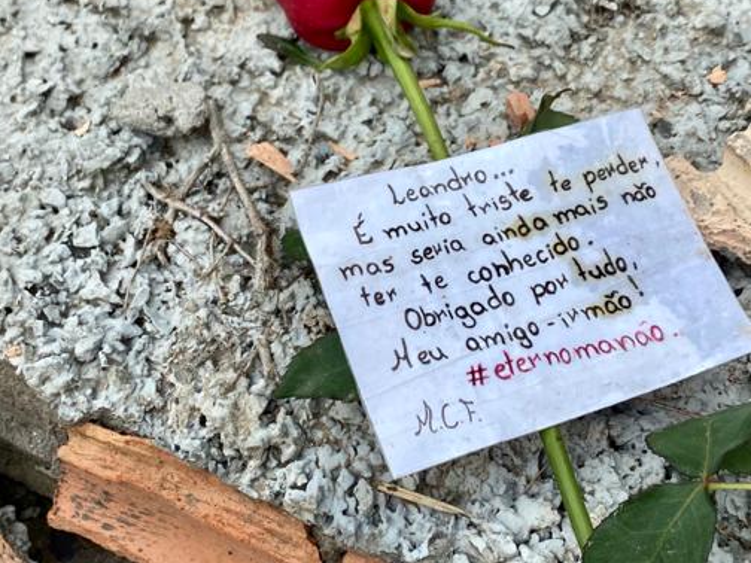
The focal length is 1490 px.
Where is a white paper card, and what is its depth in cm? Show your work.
Location: (517, 286)
Endpoints: (334, 313), (714, 262)
Apparent size = √((714 - 334)² + (313 - 262)²) = 383 px
Physical size ≈ 11.0 cm
Distance = focal length · physical size / apparent size = 1490 · 11.0 / 383 = 42.8 cm
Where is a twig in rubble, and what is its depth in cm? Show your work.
Location: (243, 200)
Endpoints: (209, 102), (270, 286)
Apparent size = √((270 - 209)² + (286 - 102)²) = 194 px
Physical size ≈ 5.9 cm
Distance = focal length · physical size / apparent size = 1490 · 5.9 / 194 = 45.3 cm
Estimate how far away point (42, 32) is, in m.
0.510
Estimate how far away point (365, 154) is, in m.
0.473
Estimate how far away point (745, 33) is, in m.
0.474
